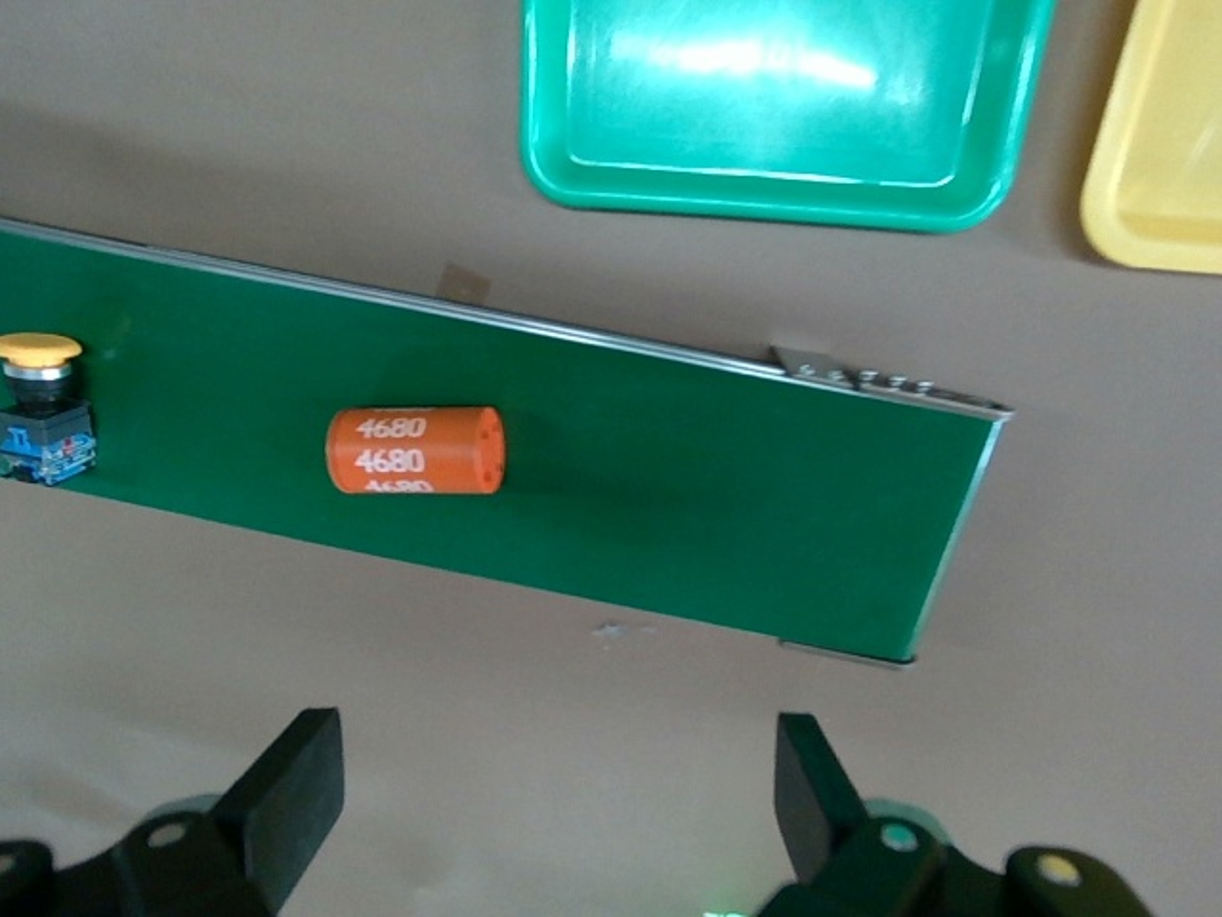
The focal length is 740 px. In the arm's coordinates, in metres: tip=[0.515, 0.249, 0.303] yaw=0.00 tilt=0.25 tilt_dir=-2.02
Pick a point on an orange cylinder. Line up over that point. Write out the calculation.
Orange cylinder: pixel (384, 449)
Where the gripper would land: (640, 423)
Offset right in the image ≈ -0.111 m
Offset up in the image ≈ 0.005 m, after correcting for the viewing angle (in raw pixels, the point is below the landing spot)
Image right, in the arm's axes = (cos(yaw), sin(yaw)) = (cos(0.00), sin(0.00)) = (1.000, 0.000)
Image up, in the arm's axes = (-sin(yaw), cos(yaw)) = (0.000, 1.000)
Move = offset right · image right + offset up · image up = -0.111 · (1.000, 0.000) + 0.005 · (0.000, 1.000) = (-0.111, 0.005) m
New position = tip + move = (0.515, 0.249) + (-0.111, 0.005) = (0.404, 0.254) m
Distance to move = √((-0.111)² + 0.005²) = 0.111 m
Lined up to begin with (within 0.02 m)? 0.111 ≥ 0.02, so no
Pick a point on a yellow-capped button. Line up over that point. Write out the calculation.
Yellow-capped button: pixel (31, 352)
Where the gripper would land: (640, 423)
Offset right in the image ≈ -0.319 m
Offset up in the image ≈ 0.039 m
Image right, in the arm's axes = (cos(yaw), sin(yaw)) = (cos(0.00), sin(0.00)) = (1.000, 0.000)
Image up, in the arm's axes = (-sin(yaw), cos(yaw)) = (0.000, 1.000)
Move = offset right · image right + offset up · image up = -0.319 · (1.000, 0.000) + 0.039 · (0.000, 1.000) = (-0.319, 0.039) m
New position = tip + move = (0.515, 0.249) + (-0.319, 0.039) = (0.196, 0.288) m
Distance to move = √((-0.319)² + 0.039²) = 0.321 m
Lined up to begin with (within 0.02 m)? 0.321 ≥ 0.02, so no
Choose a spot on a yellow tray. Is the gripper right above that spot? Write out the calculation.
Yellow tray: pixel (1152, 195)
Where the gripper would land: (640, 423)
Offset right in the image ≈ 0.264 m
Offset up in the image ≈ 0.112 m
Image right, in the arm's axes = (cos(yaw), sin(yaw)) = (cos(0.00), sin(0.00)) = (1.000, 0.000)
Image up, in the arm's axes = (-sin(yaw), cos(yaw)) = (0.000, 1.000)
Move = offset right · image right + offset up · image up = 0.264 · (1.000, 0.000) + 0.112 · (0.000, 1.000) = (0.264, 0.112) m
New position = tip + move = (0.515, 0.249) + (0.264, 0.112) = (0.779, 0.361) m
Distance to move = √(0.264² + 0.112²) = 0.287 m
Lined up (within 0.02 m)? 0.287 ≥ 0.02, so no
